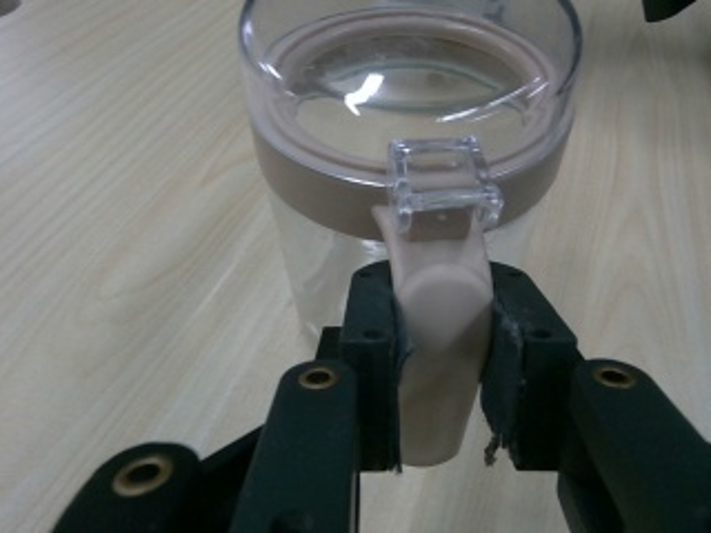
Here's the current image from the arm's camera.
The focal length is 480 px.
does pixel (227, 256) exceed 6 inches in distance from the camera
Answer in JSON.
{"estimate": true}
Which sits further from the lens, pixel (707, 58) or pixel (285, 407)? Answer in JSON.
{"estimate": "pixel (707, 58)"}
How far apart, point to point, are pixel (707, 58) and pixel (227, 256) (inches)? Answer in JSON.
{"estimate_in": 13.1}
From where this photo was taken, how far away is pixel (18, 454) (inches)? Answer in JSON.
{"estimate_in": 6.3}
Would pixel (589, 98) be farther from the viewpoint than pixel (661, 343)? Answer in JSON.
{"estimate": true}
